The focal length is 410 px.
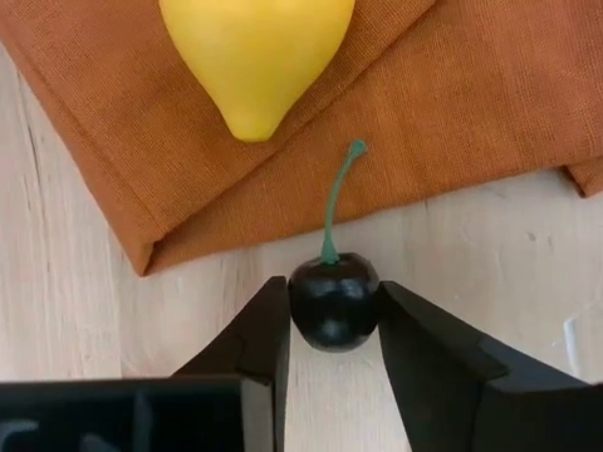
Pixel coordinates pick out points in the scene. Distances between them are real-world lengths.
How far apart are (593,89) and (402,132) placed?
0.04m

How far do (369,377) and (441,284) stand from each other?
34mm

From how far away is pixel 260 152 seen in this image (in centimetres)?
11.1

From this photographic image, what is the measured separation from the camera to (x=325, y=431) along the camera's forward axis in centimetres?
12.2

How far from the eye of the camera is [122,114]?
11.5 cm

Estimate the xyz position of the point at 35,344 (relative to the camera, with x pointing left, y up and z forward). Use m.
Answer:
(0.095, -0.042, 0.142)

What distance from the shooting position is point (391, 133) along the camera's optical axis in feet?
0.35

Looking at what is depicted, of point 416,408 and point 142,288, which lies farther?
point 142,288

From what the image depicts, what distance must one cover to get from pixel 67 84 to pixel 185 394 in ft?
0.37

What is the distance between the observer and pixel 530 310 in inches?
4.24

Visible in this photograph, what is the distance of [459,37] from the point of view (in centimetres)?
10.1

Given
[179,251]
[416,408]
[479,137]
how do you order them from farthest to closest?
[179,251] → [479,137] → [416,408]

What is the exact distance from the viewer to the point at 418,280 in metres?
0.11

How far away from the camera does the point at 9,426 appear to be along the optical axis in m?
0.04

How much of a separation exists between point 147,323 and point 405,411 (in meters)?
0.09

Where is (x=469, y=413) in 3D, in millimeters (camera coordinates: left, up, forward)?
(-26, -29, 62)

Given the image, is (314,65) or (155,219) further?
(155,219)

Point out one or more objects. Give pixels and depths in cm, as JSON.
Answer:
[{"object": "lemon", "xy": [254, 57], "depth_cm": 8.4}, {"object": "cherry", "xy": [333, 301], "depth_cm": 9.9}]
